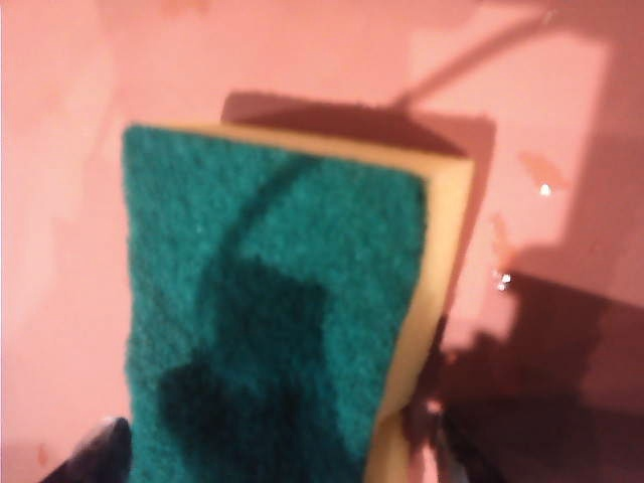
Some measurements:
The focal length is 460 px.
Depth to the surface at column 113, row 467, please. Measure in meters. From the viewpoint of this photo, the surface at column 113, row 467 is 0.088 meters away.
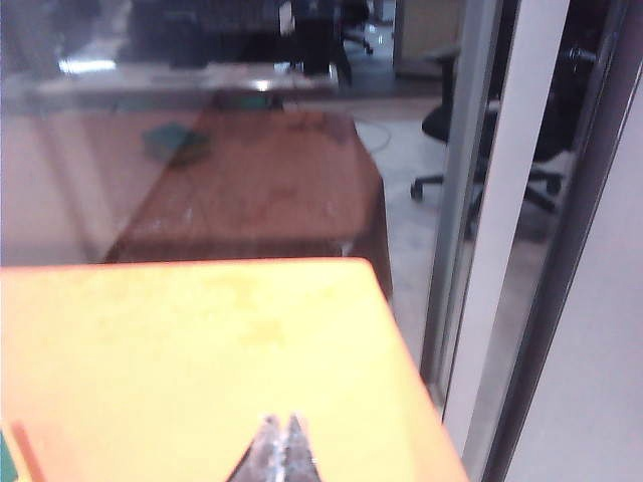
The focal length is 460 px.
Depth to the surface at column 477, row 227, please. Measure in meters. From the viewpoint of this photo, the surface at column 477, row 227 is 0.447 meters away.
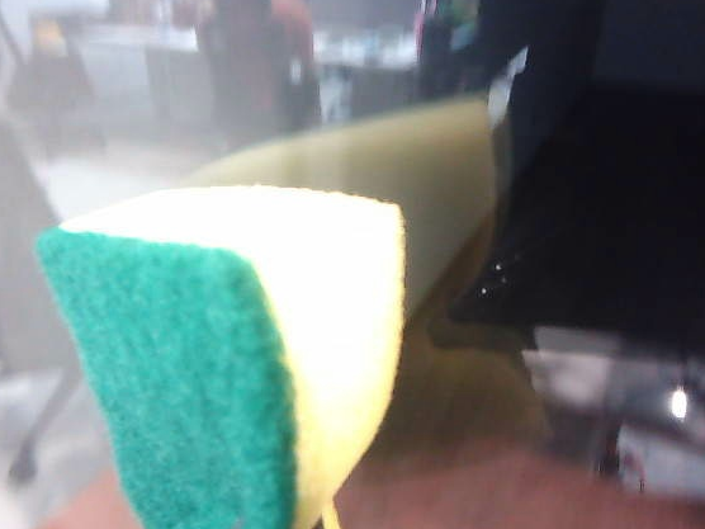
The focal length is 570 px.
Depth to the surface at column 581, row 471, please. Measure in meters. From the viewpoint of this photo, the surface at column 581, row 471 is 0.729 meters away.
